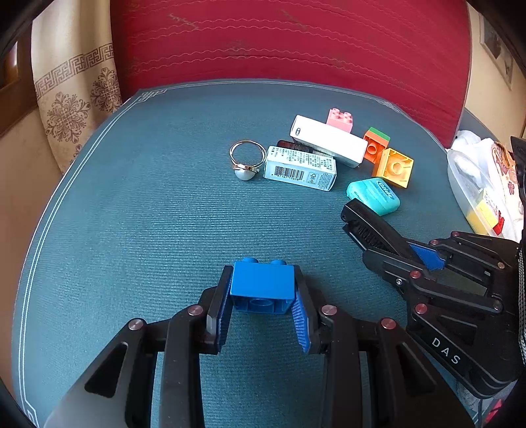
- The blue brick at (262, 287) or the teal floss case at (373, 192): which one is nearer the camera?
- The blue brick
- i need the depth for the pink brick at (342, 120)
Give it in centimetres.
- Approx. 20.8 cm
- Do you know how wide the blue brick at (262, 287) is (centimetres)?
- Approx. 3.1 cm
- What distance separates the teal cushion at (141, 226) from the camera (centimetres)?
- Approx. 14.8 cm
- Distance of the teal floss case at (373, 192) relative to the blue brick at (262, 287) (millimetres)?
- Approx. 140 mm
